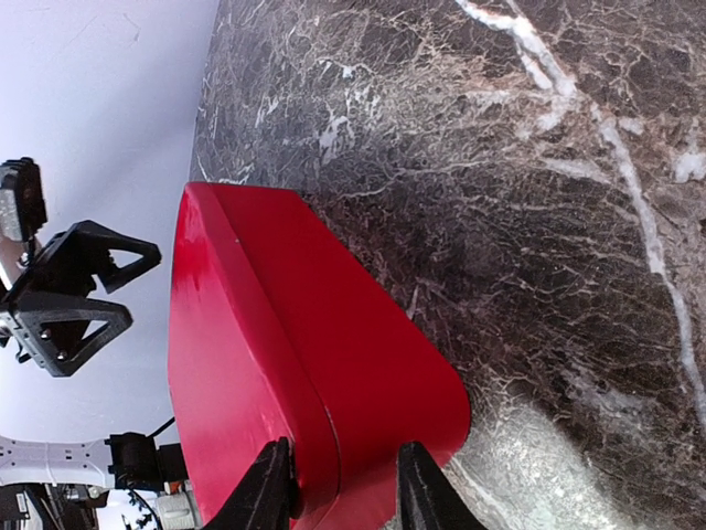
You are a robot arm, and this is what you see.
| pixel x=147, y=375 camera distance (centimeters) | 64.0 |
| range to pixel x=139, y=118 (centimeters) | 48.4 |
| distance camera to pixel x=232, y=327 (centimeters) | 11.9 |
| pixel x=81, y=515 distance from lens (centimeters) | 77.8 |
| camera range to pixel x=257, y=348 (centimeters) | 10.5 |
| shallower of pixel x=436, y=390 and pixel x=328, y=144 | pixel x=436, y=390 |
